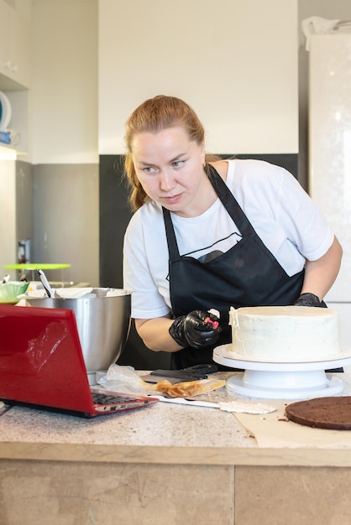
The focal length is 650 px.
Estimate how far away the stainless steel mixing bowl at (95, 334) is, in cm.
128.7
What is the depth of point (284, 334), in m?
1.203
